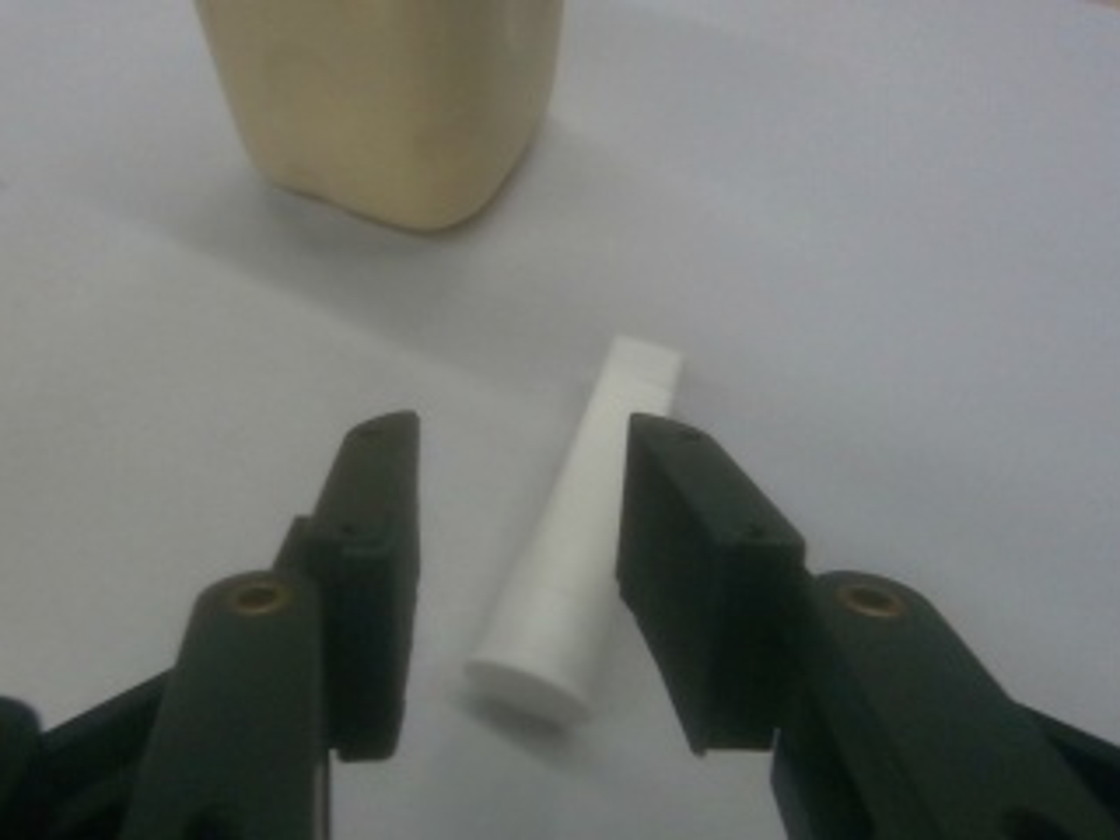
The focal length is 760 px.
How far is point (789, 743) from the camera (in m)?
0.070
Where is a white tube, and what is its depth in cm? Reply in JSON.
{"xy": [533, 663], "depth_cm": 14.1}
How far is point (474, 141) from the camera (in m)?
0.204
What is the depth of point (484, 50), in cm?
18.2
